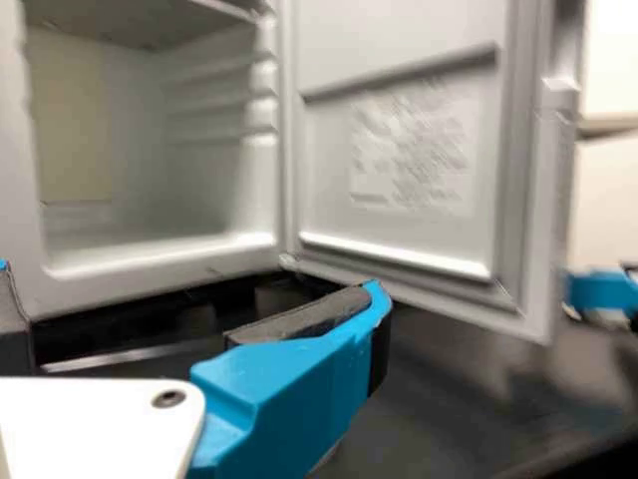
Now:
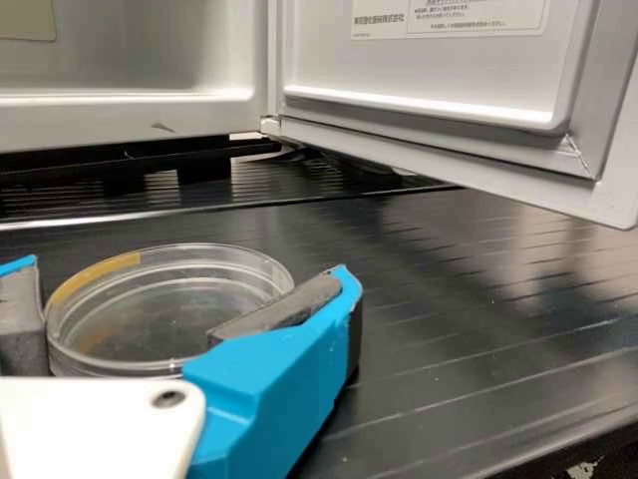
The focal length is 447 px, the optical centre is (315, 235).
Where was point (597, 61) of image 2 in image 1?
[507, 236]
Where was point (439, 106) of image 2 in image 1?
[414, 257]
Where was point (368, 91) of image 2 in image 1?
[364, 242]
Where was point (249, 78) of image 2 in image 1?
[273, 227]
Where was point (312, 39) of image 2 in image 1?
[320, 204]
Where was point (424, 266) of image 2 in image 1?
[414, 373]
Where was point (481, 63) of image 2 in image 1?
[439, 231]
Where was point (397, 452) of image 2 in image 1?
out of view
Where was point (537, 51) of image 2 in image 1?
[471, 227]
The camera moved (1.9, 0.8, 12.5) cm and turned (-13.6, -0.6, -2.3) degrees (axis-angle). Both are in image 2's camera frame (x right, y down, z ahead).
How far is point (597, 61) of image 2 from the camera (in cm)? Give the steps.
Same point in image 1: (507, 236)
Lens distortion: small
Without the rotation = (507, 236) rotated by (13.6, 0.6, 2.3) degrees = (520, 136)
Shift in x = 520 - 597 = -77 px
Pixels from centre = 520 - 315 = 205 px
Depth = (focal length * move right - pixels from centre * move ahead) / shift = (447 * 1.9 - 205 * 12.5) / (-77) = (849.3 - 2562.5) / (-77) = -1713.2 / (-77) = 22.2 cm
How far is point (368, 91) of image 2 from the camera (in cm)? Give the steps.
Same point in image 1: (364, 242)
Lens distortion: small
Without the rotation = (364, 242) rotated by (13.6, 0.6, 2.3) degrees = (372, 136)
Shift in y = 136 - 91 = 45 px
Pixels from centre = 136 - 235 = -99 px
Depth = (focal length * move down - pixels from centre * move ahead) / shift = (447 * 0.8 - (-99) * 12.5) / 45 = (357.6 - (-1237.5)) / 45 = 1595.1 / 45 = 35.4 cm
